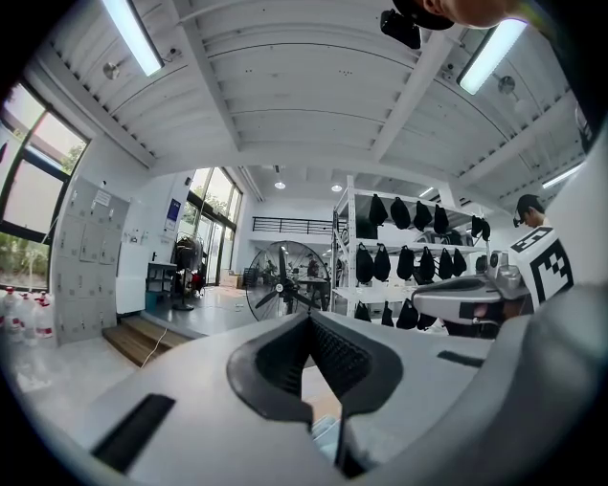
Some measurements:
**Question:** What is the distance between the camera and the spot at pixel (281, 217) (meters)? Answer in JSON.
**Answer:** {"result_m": 6.533}

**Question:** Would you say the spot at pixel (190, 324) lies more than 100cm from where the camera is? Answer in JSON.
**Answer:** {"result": true}

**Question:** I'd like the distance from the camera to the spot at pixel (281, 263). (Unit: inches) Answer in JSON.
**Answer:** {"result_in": 47.5}

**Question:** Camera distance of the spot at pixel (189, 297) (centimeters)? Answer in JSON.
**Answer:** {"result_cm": 289.1}

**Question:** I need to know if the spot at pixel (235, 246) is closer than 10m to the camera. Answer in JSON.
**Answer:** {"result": true}

